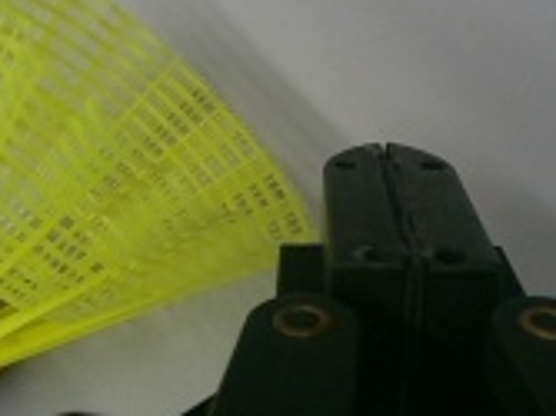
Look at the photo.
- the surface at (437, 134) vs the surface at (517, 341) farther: surface at (437, 134)
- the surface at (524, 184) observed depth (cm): 13
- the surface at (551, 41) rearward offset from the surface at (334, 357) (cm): 7
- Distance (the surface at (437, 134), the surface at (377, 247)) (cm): 6
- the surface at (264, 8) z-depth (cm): 15
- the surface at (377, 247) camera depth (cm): 8
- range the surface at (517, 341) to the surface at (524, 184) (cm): 6
